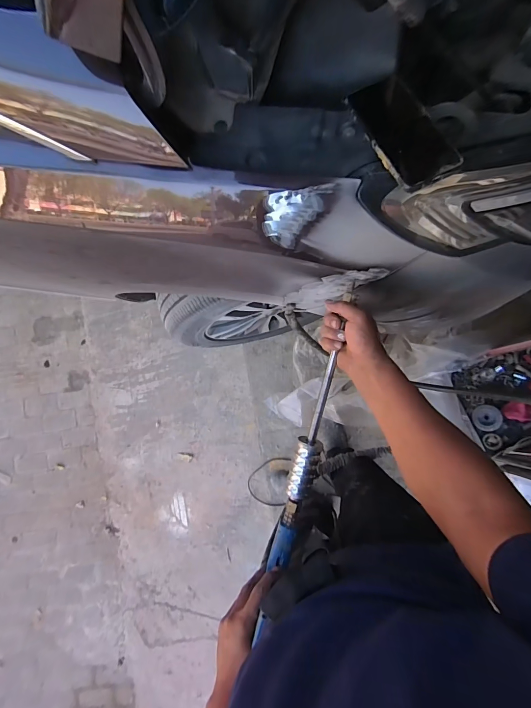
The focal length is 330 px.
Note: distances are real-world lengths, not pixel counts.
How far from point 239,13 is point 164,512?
1.713 meters

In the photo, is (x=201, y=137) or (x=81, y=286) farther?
(x=81, y=286)

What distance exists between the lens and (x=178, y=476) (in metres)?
1.545

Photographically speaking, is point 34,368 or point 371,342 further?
point 34,368

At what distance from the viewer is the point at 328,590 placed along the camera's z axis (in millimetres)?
354

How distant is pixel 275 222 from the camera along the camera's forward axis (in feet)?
1.499

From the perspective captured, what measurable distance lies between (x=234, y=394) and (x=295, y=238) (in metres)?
1.059

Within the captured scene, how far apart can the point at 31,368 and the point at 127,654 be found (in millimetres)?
1518

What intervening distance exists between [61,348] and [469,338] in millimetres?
1867

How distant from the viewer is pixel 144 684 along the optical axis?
5.326ft

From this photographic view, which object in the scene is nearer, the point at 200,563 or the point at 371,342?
the point at 371,342

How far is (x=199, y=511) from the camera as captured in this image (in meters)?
1.512

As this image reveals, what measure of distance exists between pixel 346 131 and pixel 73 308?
1732mm

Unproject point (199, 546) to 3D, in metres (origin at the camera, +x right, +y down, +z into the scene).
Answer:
(-0.299, 0.870, 1.512)

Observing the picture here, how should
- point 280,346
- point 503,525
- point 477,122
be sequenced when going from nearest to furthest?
point 503,525 < point 477,122 < point 280,346

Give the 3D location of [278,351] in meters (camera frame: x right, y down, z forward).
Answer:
(0.053, -0.009, 1.412)

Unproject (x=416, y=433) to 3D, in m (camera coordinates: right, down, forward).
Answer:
(0.199, 0.104, 0.439)

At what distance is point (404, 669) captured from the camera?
22.5 centimetres

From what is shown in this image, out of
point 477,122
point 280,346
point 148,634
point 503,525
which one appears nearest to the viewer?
point 503,525

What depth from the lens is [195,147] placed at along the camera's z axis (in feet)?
1.437

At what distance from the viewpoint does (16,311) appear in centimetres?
176.0

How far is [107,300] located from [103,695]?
1963 mm

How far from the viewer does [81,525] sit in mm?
1715
